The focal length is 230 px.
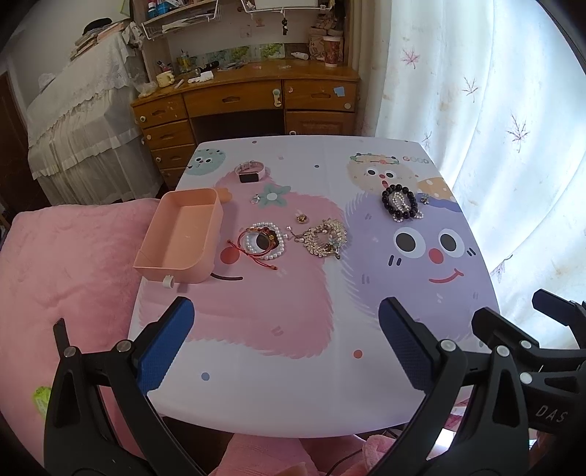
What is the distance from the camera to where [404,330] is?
0.080 metres

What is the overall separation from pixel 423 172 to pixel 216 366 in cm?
61.9

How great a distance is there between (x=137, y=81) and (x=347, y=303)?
161.8cm

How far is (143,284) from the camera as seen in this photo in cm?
34.0

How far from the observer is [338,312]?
308mm

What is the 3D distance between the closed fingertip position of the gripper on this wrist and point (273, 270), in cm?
22.7

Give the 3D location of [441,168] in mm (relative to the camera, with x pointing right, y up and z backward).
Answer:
(421, 167, -494)

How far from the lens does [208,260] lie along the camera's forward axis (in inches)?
13.36

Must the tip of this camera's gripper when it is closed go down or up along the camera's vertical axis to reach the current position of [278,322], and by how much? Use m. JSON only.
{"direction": "down", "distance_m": 0.100}

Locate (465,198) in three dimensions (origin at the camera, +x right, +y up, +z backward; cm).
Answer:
(41.1, 7.1, -39.8)

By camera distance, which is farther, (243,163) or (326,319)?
(243,163)

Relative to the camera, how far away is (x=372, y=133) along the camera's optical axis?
83.7cm

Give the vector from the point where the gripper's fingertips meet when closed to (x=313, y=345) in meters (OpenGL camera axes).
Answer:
(0.035, -0.127, -0.150)

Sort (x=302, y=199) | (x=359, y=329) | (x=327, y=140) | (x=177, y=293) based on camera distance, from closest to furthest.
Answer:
(x=359, y=329) → (x=177, y=293) → (x=302, y=199) → (x=327, y=140)

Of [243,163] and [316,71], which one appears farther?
[316,71]

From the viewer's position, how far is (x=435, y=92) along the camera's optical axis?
437 millimetres

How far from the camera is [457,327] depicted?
0.267 metres

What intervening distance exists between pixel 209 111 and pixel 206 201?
829 mm

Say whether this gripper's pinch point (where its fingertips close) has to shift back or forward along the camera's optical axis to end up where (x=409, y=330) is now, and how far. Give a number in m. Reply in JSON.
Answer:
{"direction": "back", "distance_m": 0.054}

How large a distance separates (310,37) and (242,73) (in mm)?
559

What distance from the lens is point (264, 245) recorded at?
38.4 centimetres

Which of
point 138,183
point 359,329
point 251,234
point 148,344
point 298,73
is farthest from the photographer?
point 138,183

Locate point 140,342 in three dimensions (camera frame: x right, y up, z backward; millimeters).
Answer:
(-58, -44, -65)

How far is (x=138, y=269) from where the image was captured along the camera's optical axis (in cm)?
31.3

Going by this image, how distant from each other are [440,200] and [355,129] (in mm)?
773

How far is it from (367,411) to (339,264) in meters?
0.238
